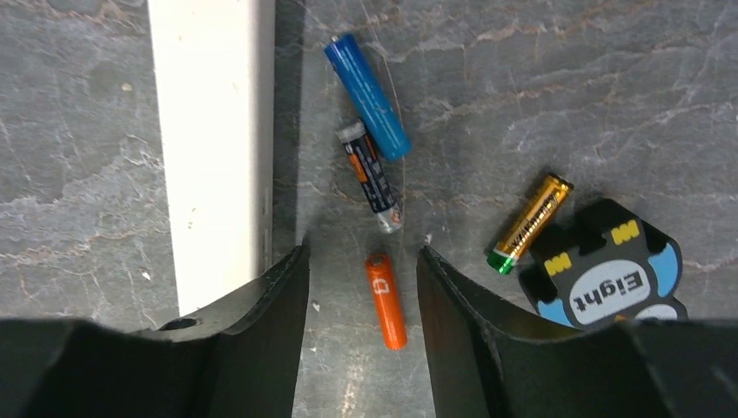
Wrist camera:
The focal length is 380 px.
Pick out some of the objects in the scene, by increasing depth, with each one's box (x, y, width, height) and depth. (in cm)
1. white rectangular box: [148, 0, 127, 315]; 10.1 cm
2. blue battery: [325, 33, 87, 127]; 11.5 cm
3. black battery: [336, 120, 66, 113]; 12.7 cm
4. gold battery: [487, 173, 87, 101]; 13.6 cm
5. orange battery: [366, 253, 41, 97]; 15.0 cm

